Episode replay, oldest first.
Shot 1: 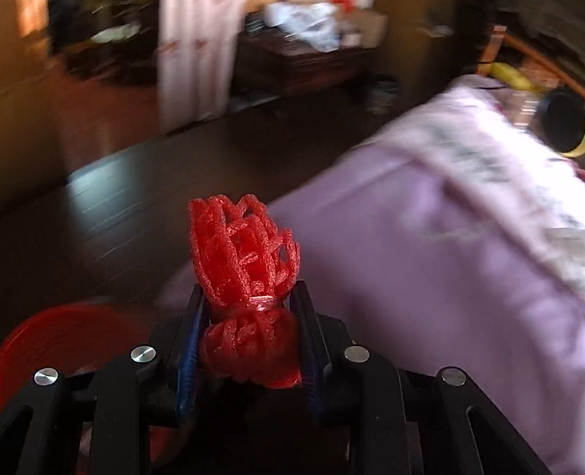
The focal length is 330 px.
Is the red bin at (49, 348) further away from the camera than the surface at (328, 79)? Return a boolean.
False
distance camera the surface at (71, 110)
1.75 m
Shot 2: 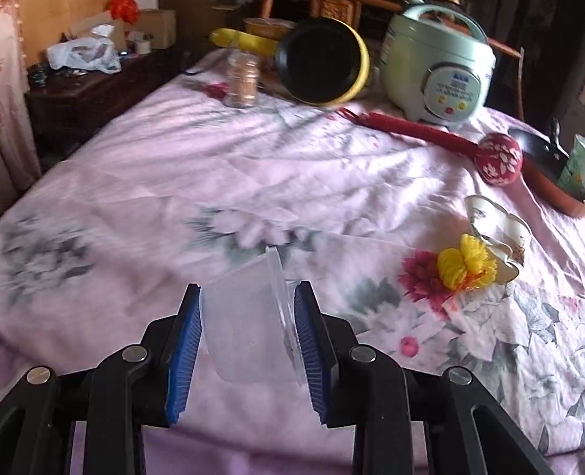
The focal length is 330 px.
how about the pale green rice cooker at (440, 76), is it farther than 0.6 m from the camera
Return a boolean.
False
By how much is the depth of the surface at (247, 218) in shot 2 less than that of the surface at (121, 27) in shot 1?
1.86 m
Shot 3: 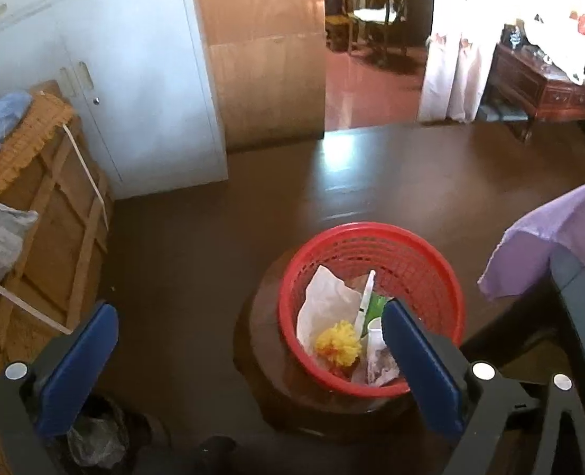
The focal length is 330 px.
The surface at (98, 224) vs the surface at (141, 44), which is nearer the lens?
The surface at (141, 44)
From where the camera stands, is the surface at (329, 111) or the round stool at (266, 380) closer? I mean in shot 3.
The round stool at (266, 380)
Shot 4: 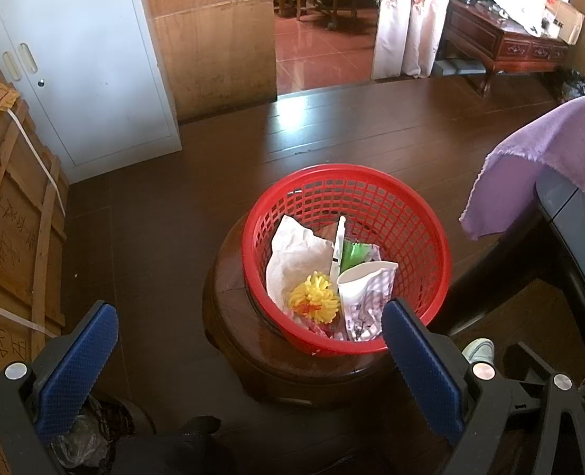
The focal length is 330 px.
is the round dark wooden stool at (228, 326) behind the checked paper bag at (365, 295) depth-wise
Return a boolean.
True
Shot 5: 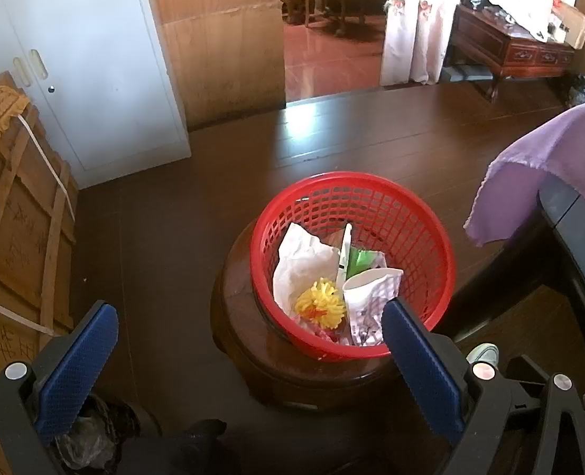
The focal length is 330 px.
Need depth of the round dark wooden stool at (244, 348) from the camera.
0.43 m
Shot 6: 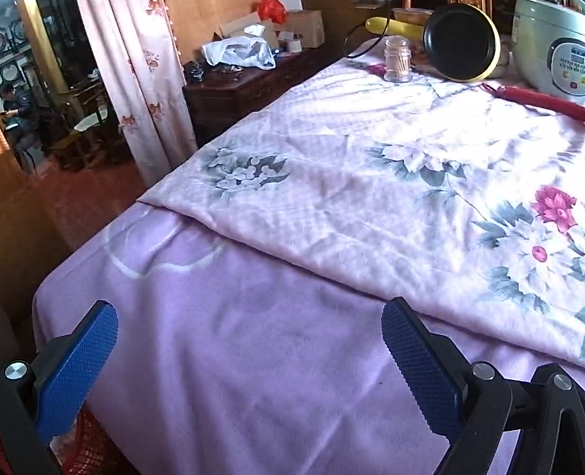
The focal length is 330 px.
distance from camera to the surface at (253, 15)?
1.88 m
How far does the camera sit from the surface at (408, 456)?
0.14 m
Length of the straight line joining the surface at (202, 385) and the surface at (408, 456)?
0.13 m
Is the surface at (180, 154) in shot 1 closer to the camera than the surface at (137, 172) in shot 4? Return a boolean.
False
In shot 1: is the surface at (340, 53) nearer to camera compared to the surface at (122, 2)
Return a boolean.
True
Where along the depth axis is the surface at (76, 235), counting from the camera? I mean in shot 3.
0.81 m
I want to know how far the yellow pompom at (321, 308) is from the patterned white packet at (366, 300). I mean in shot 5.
0.05 m
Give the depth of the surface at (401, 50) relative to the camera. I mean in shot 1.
2.05 m
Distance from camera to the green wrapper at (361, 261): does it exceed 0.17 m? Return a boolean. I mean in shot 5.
True
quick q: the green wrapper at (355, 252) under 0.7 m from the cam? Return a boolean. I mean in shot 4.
True
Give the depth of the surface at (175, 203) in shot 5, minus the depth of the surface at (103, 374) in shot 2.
0.99 m
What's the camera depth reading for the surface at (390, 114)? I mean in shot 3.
1.84 m
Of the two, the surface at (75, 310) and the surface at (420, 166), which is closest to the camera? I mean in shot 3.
The surface at (75, 310)
